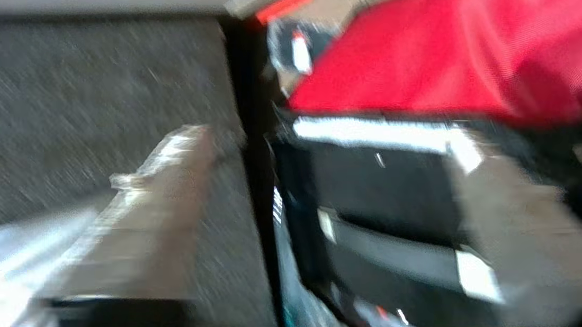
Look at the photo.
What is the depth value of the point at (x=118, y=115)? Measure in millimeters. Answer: About 517 mm.
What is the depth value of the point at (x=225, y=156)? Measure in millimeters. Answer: About 613 mm.
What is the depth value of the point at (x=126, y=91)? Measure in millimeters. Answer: About 520 mm.
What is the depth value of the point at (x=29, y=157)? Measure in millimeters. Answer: About 467 mm.
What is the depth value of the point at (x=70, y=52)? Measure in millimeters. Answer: About 481 mm.
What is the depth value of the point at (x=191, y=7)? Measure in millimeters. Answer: About 516 mm.
